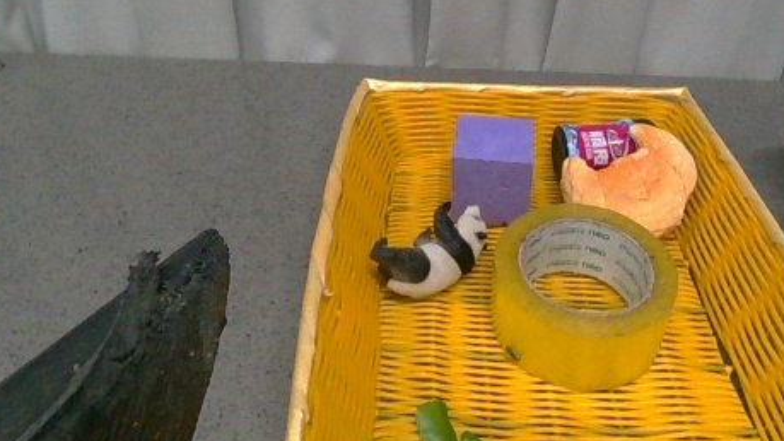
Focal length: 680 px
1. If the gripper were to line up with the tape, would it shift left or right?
right
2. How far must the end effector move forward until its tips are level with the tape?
about 18.4 centimetres
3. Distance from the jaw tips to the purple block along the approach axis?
about 33.7 centimetres
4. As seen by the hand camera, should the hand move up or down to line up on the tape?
down
